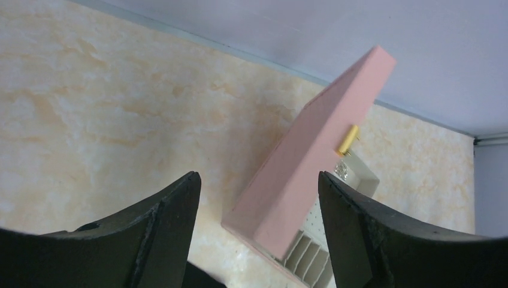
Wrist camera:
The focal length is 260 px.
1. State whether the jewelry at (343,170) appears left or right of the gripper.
Right.
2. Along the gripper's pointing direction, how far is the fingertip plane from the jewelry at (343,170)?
20.8 cm.
